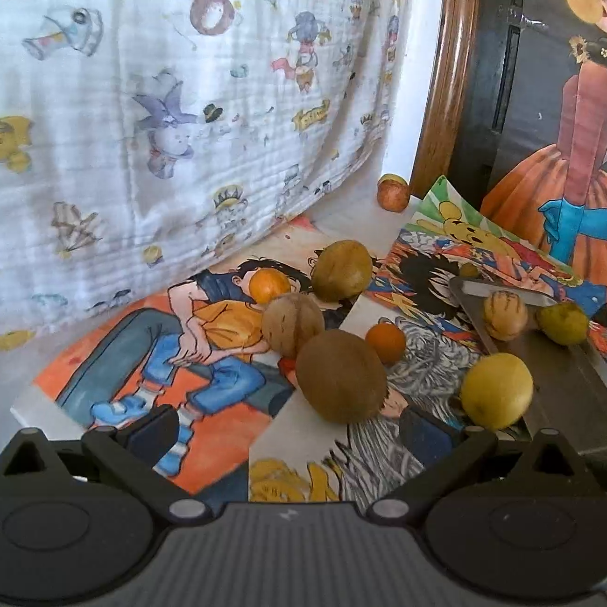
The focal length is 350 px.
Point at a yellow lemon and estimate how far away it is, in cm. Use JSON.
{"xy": [497, 390], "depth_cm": 20.1}
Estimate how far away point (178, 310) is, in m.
0.28
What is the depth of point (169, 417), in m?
0.12
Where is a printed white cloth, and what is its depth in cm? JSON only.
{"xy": [146, 140], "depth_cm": 18.0}
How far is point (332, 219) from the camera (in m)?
0.52
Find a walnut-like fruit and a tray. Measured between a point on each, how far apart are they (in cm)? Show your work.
Walnut-like fruit: pixel (293, 325), depth ≈ 24.2 cm
Tray: pixel (567, 374), depth ≈ 28.4 cm
Offset in the image plane ≈ 30.3 cm
Depth offset = 28.4 - 24.2 = 4.2 cm
Total distance = sqrt(offset in the image plane^2 + depth offset^2) = sqrt(30.3^2 + 4.2^2) = 30.6 cm
